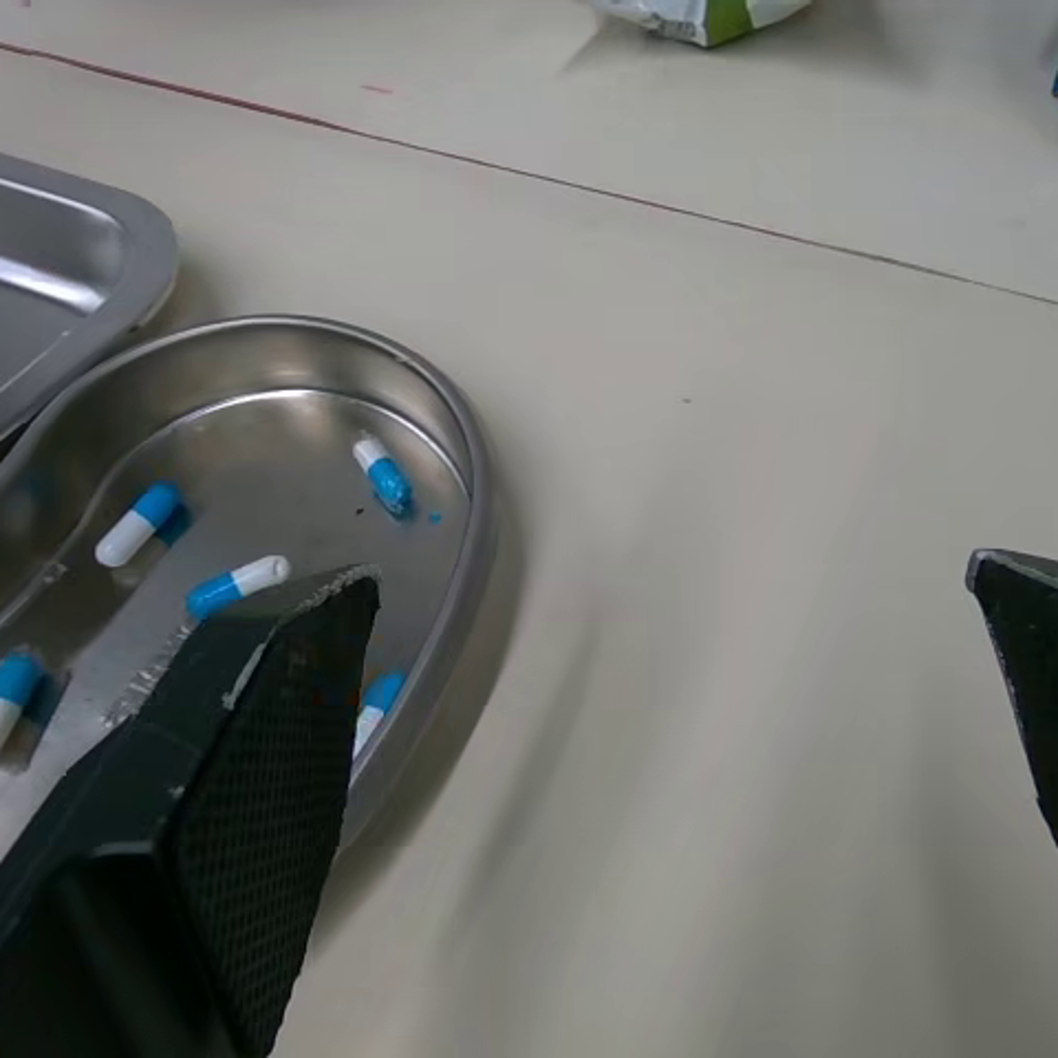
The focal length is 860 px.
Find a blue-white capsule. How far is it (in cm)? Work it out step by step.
Location: (162, 497)
Edges: (103, 563), (173, 486)
Apparent size = √((173 - 103)² + (563 - 486)²) = 104 px
Physical size ≈ 2.3 cm
Distance from the camera = focal length × physical size / apparent size = 860 × 2.3 / 104 = 19.0 cm
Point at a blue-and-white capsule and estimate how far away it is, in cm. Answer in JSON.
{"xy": [14, 682], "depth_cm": 16.8}
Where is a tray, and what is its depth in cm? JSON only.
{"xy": [25, 263], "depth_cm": 25.9}
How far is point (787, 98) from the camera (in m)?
0.325
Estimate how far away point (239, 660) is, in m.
0.070
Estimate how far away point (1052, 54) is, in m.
0.347
